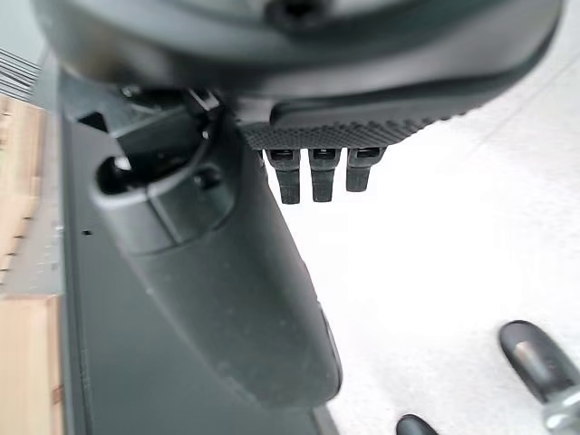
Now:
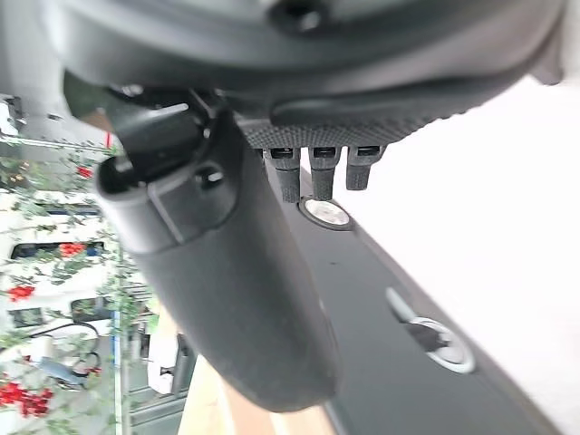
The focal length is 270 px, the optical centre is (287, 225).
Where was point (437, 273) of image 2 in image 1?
hidden
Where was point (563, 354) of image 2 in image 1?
[356, 370]
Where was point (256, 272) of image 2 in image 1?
on the gripper
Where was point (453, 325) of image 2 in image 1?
hidden
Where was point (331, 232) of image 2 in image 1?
hidden
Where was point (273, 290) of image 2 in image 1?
on the gripper
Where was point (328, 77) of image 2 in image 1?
on the gripper
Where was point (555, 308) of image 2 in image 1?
[358, 326]
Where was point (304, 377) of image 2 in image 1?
on the gripper
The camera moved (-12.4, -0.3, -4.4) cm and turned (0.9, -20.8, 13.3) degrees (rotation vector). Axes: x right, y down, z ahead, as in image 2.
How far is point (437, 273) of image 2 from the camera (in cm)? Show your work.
Same point in image 1: hidden, so can't triangulate
Estimated depth ≈ 66.0 cm
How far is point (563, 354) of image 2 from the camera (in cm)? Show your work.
Same point in image 1: (356, 370)
Lens distortion: too large to triangulate
Estimated depth ≈ 46.8 cm
